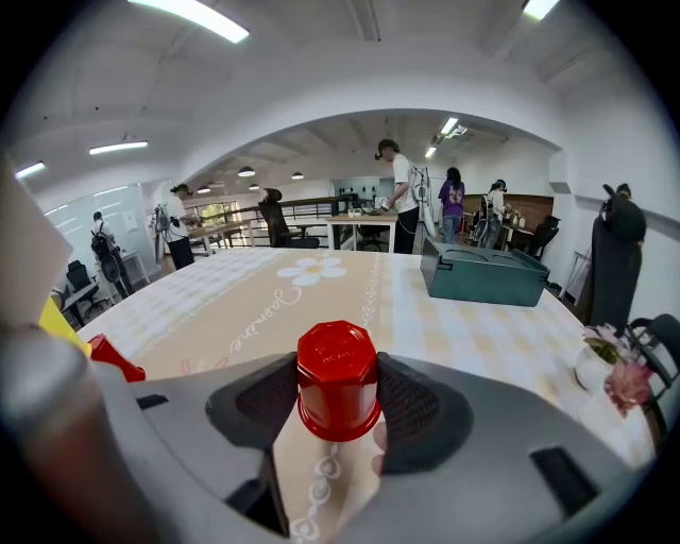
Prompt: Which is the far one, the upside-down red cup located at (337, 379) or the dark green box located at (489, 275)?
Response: the dark green box

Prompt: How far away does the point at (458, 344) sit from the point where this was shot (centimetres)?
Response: 17 cm

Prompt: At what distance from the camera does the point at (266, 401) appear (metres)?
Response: 0.06 m

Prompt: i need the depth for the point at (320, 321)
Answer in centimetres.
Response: 23 cm

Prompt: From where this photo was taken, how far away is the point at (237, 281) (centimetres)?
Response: 36 cm

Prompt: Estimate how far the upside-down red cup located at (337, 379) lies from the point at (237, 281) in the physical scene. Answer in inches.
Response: 15 in

